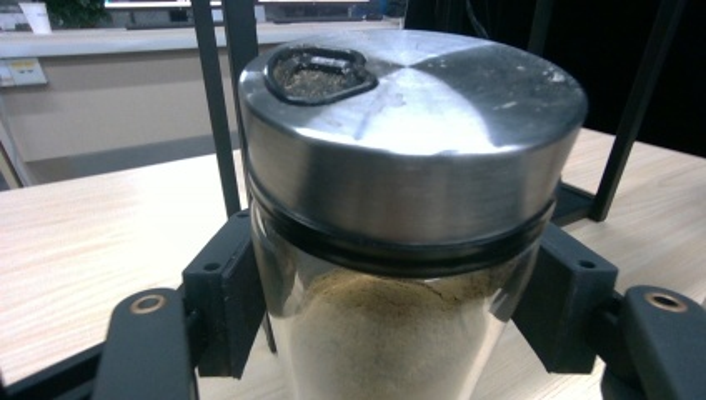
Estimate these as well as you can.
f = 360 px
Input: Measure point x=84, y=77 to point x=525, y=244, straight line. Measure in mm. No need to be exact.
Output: 1401 mm
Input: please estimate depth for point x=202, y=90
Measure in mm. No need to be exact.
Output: 1273 mm
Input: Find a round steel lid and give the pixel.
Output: x=417, y=125
